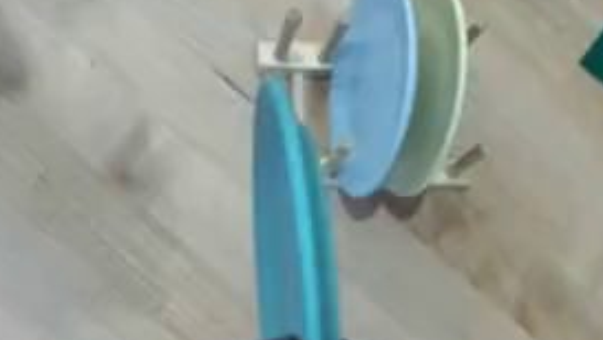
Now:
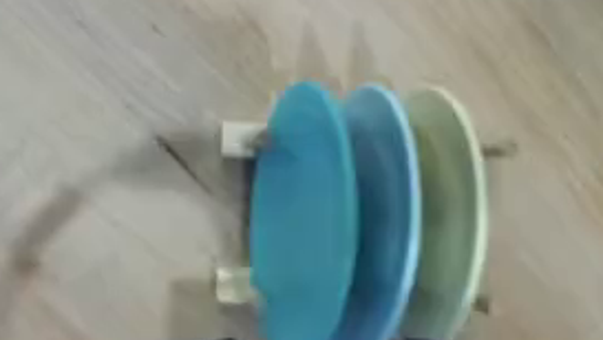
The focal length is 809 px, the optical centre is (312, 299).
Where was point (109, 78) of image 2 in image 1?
[178, 31]
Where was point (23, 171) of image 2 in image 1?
[116, 104]
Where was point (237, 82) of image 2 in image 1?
[275, 28]
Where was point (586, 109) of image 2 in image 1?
[551, 29]
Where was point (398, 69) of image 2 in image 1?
hidden
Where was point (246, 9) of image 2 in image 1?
out of view
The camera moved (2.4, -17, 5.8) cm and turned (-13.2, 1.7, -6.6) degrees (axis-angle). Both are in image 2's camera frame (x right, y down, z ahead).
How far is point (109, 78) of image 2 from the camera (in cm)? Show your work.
Same point in image 1: (178, 31)
Lens distortion: small
With the camera's turn undone = (178, 31) rotated by (13.2, -1.7, 6.6) degrees = (183, -217)
Disparity in y = -217 − 78 = -295 px
Pixels from centre = -217 − 299 = -516 px
Depth = (focal length × move down − pixels from centre × move ahead) ÷ disparity = (809 × (-17) − (-516) × 5.8) ÷ (-295) = (-13753 − (-2992.8)) ÷ (-295) = -10760.2 ÷ (-295) = 36.5 cm
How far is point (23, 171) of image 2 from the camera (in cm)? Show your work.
Same point in image 1: (116, 104)
Lens distortion: small
With the camera's turn undone = (116, 104) rotated by (13.2, -1.7, 6.6) degrees = (109, -137)
Disparity in y = -137 − 171 = -308 px
Pixels from centre = -137 − 299 = -436 px
Depth = (focal length × move down − pixels from centre × move ahead) ÷ disparity = (809 × (-17) − (-436) × 5.8) ÷ (-308) = (-13753 − (-2528.8)) ÷ (-308) = -11224.2 ÷ (-308) = 36.4 cm
